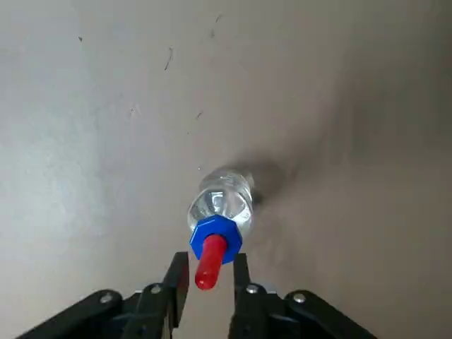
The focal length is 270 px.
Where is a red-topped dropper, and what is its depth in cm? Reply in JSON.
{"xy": [215, 244], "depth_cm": 18.0}
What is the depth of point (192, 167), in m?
0.285
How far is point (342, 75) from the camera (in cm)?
25.7
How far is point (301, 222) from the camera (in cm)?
29.7
